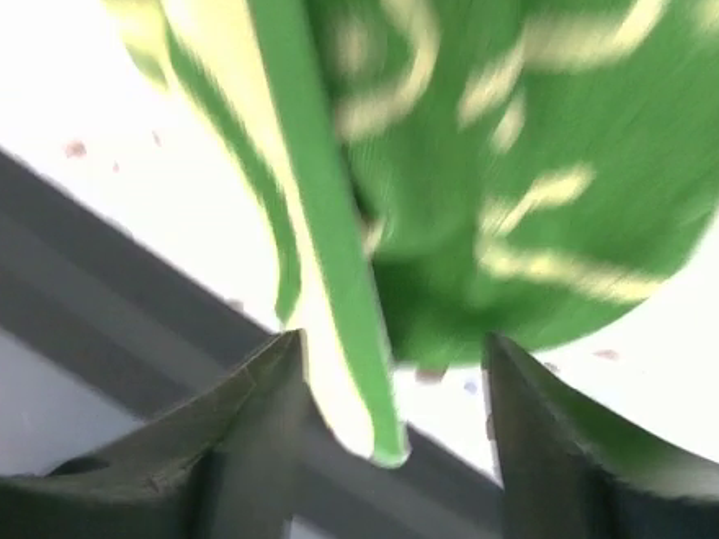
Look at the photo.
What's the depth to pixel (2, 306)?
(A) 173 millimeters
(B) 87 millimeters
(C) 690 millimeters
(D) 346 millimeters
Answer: (D)
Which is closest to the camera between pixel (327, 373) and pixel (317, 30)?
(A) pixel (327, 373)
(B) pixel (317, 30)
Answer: (B)
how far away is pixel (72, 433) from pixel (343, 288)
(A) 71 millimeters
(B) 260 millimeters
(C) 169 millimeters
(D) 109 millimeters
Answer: (B)
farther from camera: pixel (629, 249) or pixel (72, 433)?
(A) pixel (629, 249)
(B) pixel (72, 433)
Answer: (B)
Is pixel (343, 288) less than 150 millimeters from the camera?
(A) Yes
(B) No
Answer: (B)
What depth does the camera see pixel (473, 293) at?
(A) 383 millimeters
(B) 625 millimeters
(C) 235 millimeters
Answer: (C)
